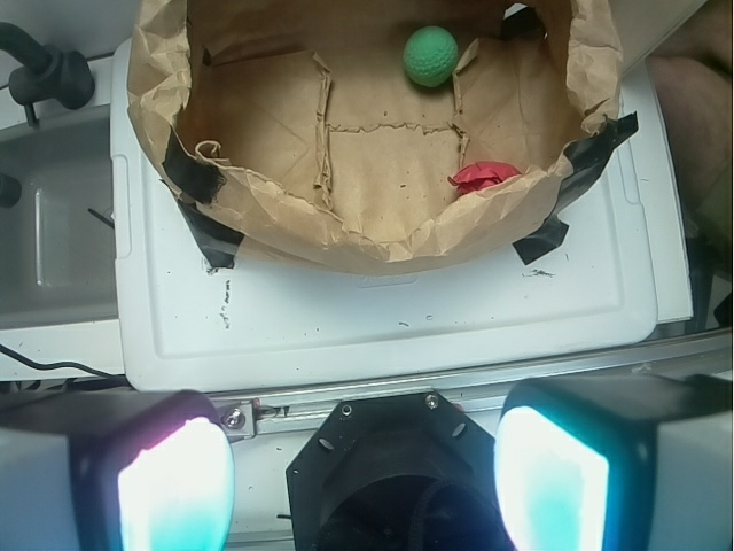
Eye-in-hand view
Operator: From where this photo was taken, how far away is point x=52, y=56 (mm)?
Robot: About 279 mm.
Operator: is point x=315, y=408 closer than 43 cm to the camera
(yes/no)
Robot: yes
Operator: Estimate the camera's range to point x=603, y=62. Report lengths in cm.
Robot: Estimated at 18.3 cm.
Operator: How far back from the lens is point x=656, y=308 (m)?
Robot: 0.279 m, roughly.
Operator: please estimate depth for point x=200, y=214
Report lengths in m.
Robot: That's 0.189 m.
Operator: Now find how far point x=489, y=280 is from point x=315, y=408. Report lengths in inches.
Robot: Just about 6.3 in.
